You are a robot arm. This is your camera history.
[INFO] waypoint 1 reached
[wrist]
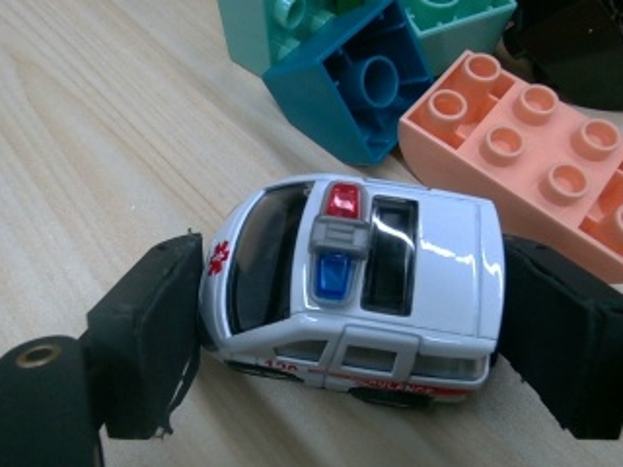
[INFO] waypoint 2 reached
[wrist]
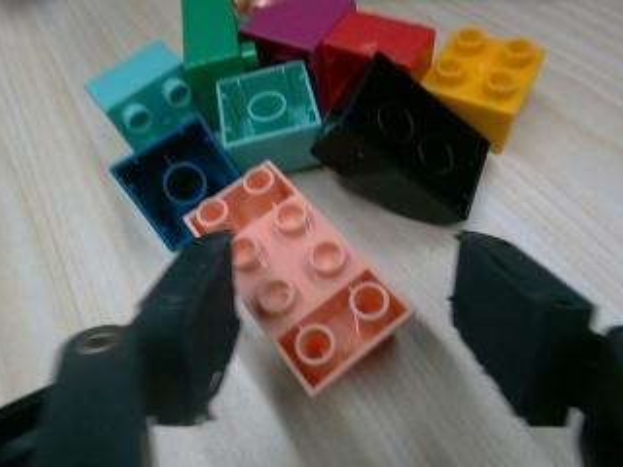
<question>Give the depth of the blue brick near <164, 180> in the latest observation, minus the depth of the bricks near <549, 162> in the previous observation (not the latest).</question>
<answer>3 cm.</answer>
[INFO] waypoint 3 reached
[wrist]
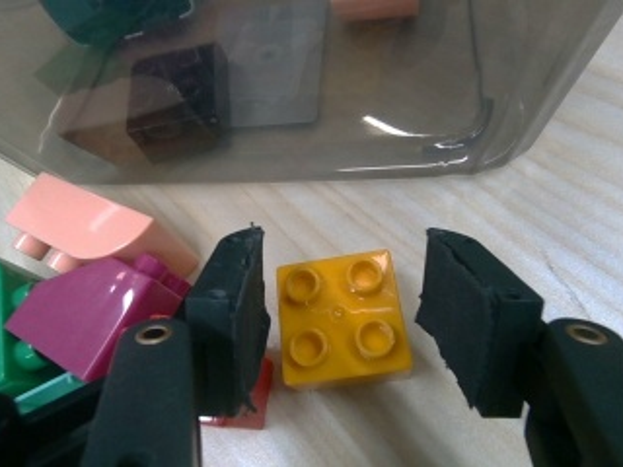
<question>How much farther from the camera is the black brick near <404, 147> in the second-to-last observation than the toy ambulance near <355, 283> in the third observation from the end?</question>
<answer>5 cm.</answer>
